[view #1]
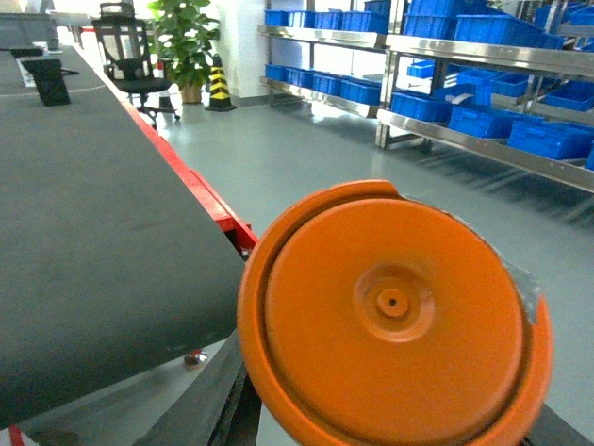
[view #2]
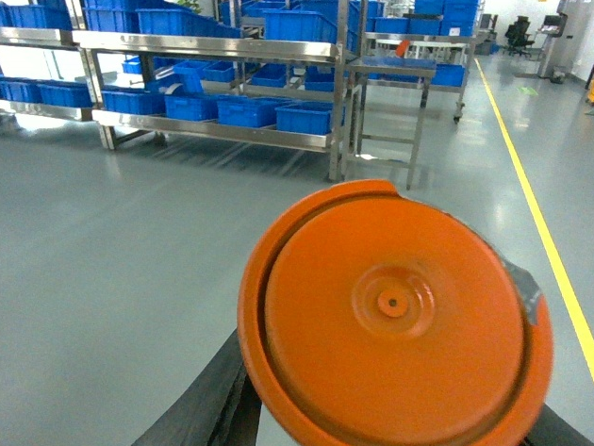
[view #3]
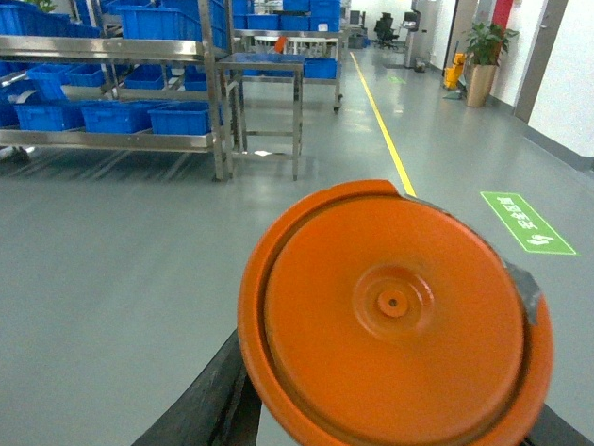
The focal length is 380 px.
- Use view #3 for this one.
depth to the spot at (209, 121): 249.6 cm
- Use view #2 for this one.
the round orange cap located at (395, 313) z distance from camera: 6.6 cm
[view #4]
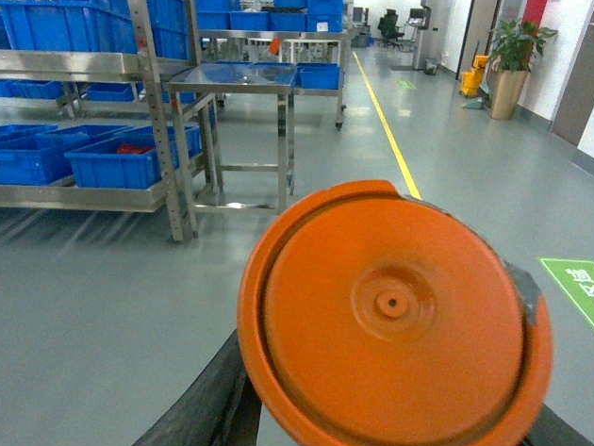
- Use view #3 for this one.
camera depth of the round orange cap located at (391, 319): 6.6 cm
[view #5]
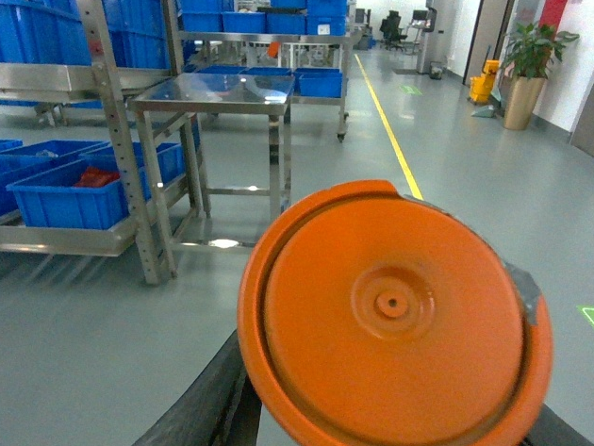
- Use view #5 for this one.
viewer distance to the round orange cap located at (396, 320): 6.6 cm
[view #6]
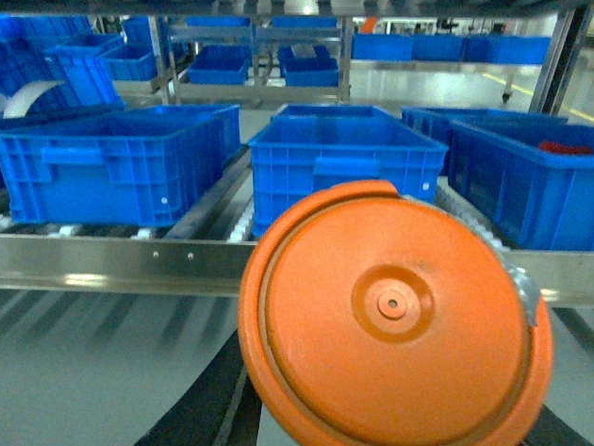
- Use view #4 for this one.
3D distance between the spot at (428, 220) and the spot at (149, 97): 170.6 cm
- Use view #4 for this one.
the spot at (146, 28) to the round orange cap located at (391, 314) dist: 169.6 cm
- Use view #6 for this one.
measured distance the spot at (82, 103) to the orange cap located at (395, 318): 140.0 cm
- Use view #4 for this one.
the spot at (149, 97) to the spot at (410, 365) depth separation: 150.4 cm
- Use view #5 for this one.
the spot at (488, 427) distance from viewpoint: 6.1 cm
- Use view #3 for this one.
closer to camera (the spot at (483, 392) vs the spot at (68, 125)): the spot at (483, 392)
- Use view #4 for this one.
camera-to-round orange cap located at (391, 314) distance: 6.6 cm
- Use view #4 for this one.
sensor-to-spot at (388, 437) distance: 6.2 cm
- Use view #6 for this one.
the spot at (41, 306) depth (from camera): 103.4 cm
